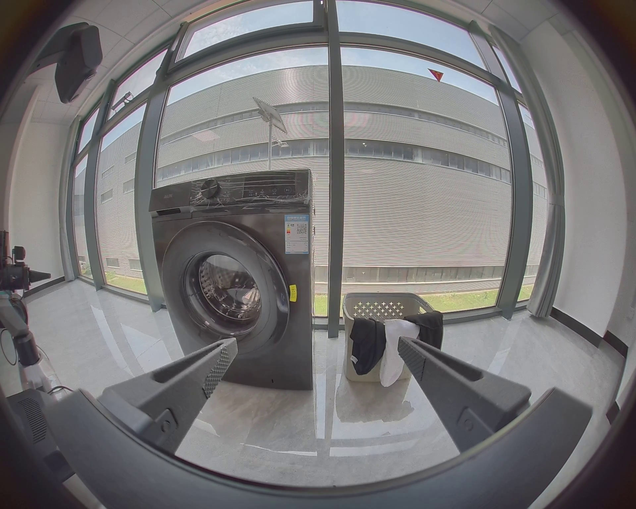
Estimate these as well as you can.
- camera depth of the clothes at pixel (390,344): 53.3 cm
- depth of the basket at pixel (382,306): 81.1 cm
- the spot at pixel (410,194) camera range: 92.1 cm
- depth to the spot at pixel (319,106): 86.4 cm
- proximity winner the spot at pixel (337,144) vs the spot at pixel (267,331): The spot at pixel (267,331)
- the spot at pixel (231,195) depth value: 44.1 cm
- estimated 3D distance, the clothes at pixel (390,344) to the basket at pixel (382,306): 29.1 cm
